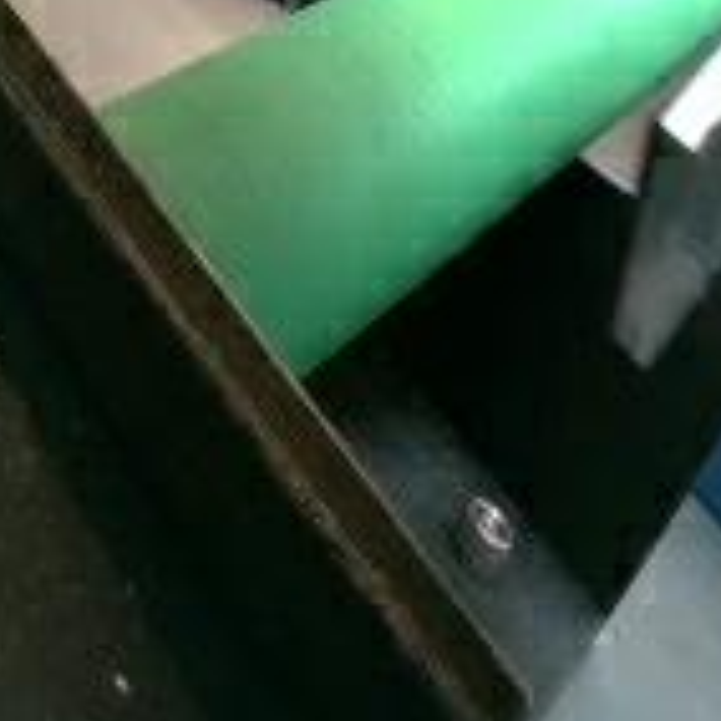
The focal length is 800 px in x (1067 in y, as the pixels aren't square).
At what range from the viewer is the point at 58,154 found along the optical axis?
0.084 metres

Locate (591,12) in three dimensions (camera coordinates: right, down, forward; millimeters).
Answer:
(41, -47, 135)

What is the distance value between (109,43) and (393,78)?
0.472 ft

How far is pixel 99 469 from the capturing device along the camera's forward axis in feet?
0.368

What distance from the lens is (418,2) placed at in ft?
0.405

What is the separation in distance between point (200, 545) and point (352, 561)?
0.038 meters

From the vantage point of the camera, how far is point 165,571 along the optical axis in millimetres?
107

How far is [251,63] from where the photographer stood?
0.110 meters

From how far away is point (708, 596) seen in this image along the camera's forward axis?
21.7cm

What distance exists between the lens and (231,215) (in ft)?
0.336

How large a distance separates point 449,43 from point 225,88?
0.035 meters

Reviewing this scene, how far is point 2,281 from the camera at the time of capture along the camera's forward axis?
5.01 inches

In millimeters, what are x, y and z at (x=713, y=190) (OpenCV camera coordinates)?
(51, -19, 110)

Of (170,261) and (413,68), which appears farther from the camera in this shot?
(413,68)

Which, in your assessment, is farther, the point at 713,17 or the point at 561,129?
the point at 713,17

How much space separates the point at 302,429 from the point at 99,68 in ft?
0.528

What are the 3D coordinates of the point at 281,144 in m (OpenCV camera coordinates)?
(-0.010, -0.022, 0.106)

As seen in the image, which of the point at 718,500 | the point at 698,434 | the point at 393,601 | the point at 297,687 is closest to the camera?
the point at 393,601

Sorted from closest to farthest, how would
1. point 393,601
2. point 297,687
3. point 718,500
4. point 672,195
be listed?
point 393,601, point 297,687, point 672,195, point 718,500

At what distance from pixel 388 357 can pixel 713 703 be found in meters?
0.093

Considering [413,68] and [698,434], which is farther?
[698,434]

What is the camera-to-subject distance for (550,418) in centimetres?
15.7
